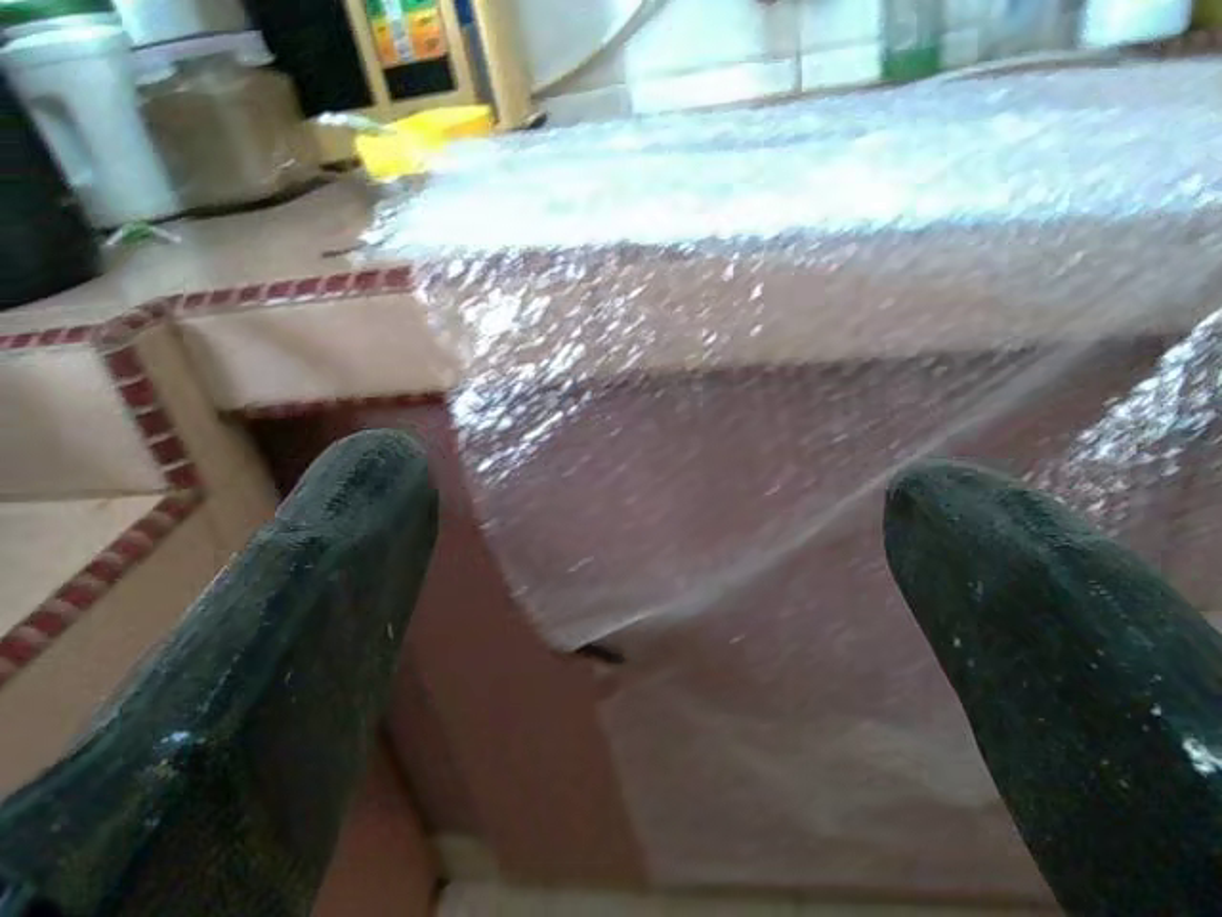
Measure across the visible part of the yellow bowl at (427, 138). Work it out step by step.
Real size ~ 10.5 cm
Edge pixels: (363, 163), (490, 116)
Size in the image = sqrt((490 - 363)**2 + (163 - 116)**2) = 135 px
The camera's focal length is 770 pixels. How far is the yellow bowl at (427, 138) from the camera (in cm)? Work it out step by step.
Depth = focal length * real size / size in the image = 770 * 10.5 / 135 = 59.9 cm
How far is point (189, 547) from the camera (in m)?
0.480
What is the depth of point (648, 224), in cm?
39.0
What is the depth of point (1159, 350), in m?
0.369
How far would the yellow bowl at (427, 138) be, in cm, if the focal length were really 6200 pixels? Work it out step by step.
Depth = focal length * real size / size in the image = 6200 * 10.5 / 135 = 482.2 cm
